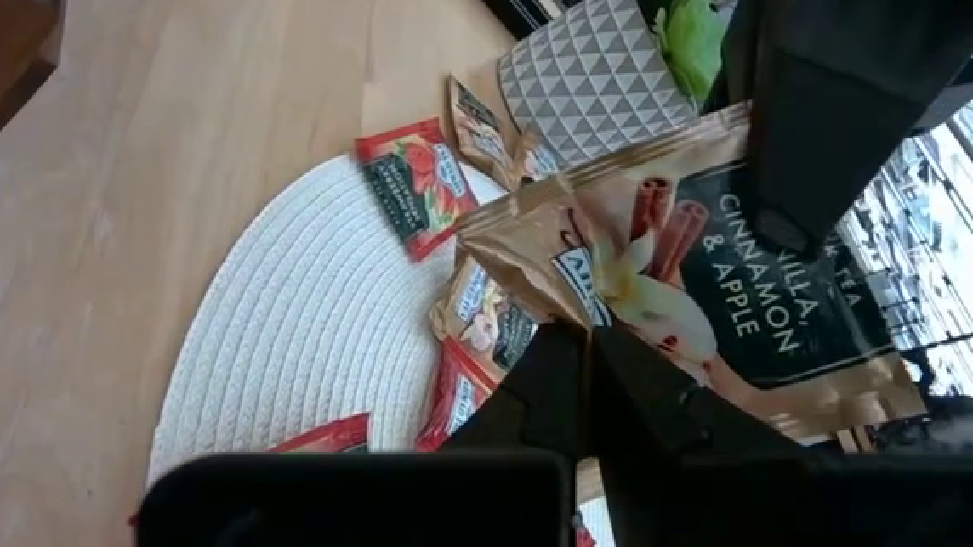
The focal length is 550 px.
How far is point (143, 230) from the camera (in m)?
0.170
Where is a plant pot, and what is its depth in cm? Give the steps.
Pixel: (589, 90)
Edge pixels: (514, 120), (656, 48)
Size in pixels = √((656 - 514)² + (120 - 48)²) = 159 px
True size ≈ 12.2 cm
Distance = focal length · true size / size in pixels = 550 · 12.2 / 159 = 42.2 cm
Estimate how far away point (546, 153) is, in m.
0.448
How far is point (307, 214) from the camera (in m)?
0.225
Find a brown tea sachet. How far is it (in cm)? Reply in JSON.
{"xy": [616, 243], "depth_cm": 10.9}
